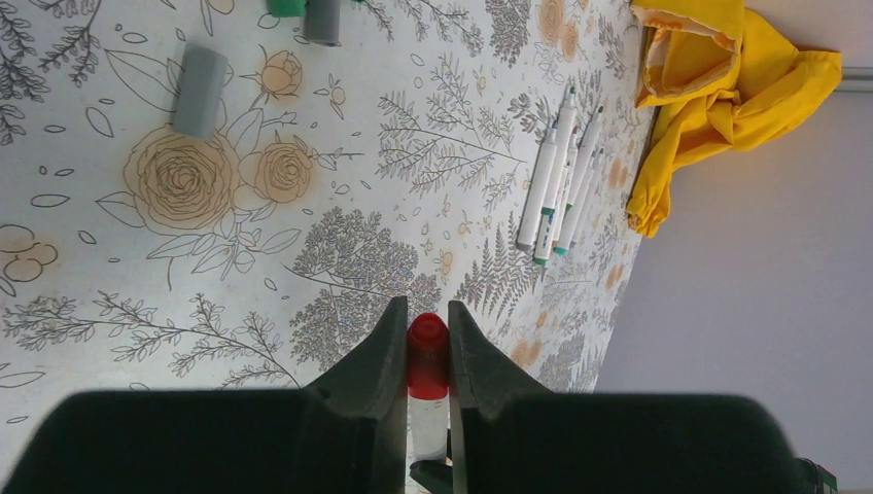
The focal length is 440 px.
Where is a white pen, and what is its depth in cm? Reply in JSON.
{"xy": [531, 213], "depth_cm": 37.5}
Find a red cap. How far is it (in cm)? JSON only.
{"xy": [428, 331], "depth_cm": 11.7}
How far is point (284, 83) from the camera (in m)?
0.181
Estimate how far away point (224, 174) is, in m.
0.171
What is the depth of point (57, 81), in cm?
12.6
